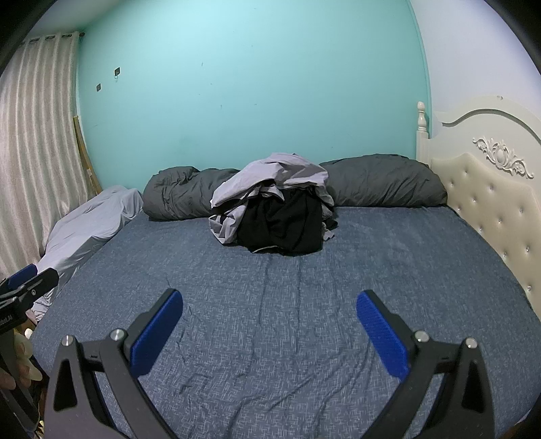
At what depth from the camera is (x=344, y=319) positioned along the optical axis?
496mm

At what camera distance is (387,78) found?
887 millimetres

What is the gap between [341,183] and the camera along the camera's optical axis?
3.191 feet

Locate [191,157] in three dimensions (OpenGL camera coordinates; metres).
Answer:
(-0.558, 0.523, -1.330)

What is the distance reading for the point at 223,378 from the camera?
1.297 ft

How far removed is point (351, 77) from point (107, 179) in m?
2.174

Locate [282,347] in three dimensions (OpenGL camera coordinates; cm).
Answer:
(3.2, -29.0, -45.9)

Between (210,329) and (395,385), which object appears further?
(210,329)

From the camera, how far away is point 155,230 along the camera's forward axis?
1.043 meters

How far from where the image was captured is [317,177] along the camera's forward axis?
84.3cm

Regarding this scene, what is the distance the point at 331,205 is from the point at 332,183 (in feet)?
0.498

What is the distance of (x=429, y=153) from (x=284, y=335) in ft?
4.284

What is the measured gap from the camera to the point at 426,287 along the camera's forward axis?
0.507 meters

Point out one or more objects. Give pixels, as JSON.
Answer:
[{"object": "light grey crumpled blanket", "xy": [91, 220]}]

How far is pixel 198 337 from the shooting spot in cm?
49.6

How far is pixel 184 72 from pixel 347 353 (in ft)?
5.508

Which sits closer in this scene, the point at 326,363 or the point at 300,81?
the point at 326,363

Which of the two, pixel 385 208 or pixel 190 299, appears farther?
pixel 385 208
